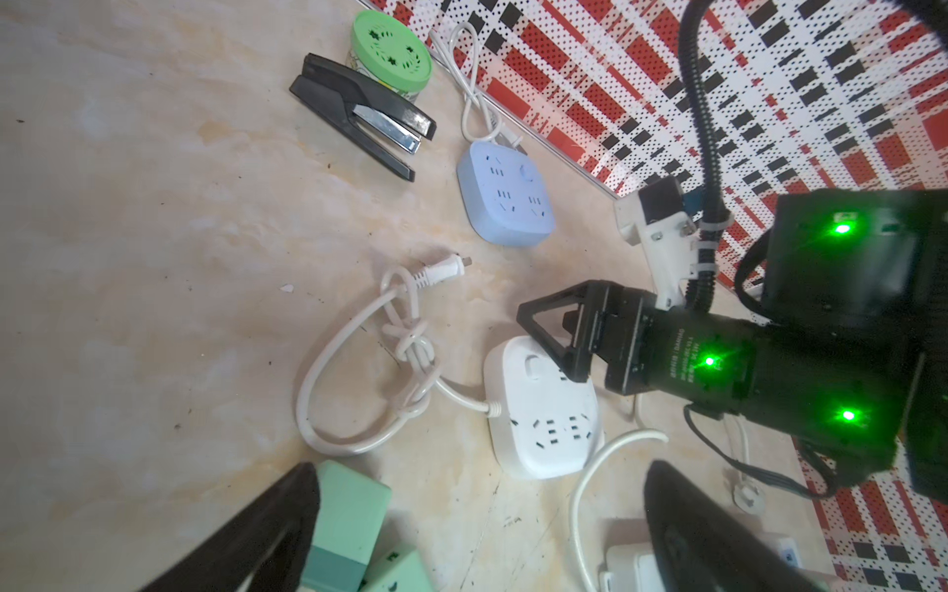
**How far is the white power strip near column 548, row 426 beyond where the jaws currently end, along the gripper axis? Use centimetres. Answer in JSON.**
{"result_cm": 11.7}

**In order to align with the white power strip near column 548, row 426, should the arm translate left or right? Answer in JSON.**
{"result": "right"}

